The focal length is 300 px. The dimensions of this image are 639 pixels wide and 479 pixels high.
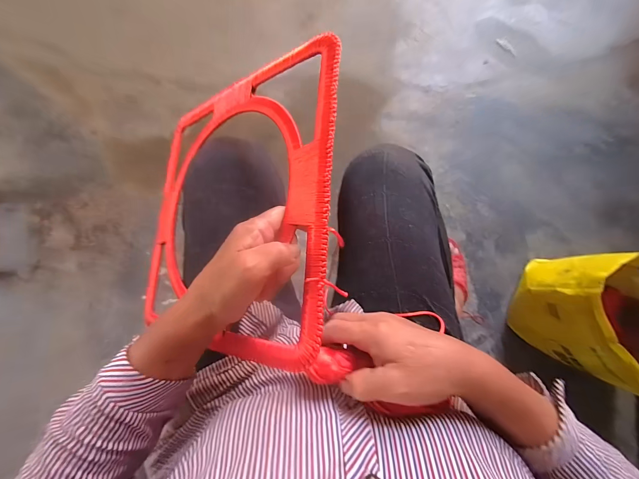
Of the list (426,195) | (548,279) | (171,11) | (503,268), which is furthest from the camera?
(171,11)

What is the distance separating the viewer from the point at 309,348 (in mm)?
247

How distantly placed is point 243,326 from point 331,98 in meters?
0.281

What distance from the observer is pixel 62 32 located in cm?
106.3

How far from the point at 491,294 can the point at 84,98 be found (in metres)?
1.309

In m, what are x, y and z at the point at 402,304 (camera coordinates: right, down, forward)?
(0.103, 0.081, 0.367)

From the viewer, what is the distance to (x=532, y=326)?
64.5 cm

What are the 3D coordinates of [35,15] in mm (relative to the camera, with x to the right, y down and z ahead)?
(-990, -779, 1035)

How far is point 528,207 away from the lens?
741 millimetres

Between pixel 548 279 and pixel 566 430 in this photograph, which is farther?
pixel 548 279

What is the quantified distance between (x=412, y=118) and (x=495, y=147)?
22.3 cm

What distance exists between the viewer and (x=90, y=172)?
881 millimetres

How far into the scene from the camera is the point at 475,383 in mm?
248

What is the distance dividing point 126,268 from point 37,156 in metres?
0.445

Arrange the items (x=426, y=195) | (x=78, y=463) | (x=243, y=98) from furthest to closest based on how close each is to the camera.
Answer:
(x=426, y=195)
(x=243, y=98)
(x=78, y=463)

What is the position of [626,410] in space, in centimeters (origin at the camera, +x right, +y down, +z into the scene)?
(67.2, 37.4, 64.9)

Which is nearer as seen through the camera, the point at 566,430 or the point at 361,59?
the point at 566,430

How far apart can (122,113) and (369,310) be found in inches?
38.17

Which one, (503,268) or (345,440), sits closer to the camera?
(345,440)

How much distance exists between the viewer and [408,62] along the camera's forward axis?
871 millimetres

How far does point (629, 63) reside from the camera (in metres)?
0.785

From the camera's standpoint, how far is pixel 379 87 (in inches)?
32.28

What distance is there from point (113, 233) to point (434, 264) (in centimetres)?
81.2
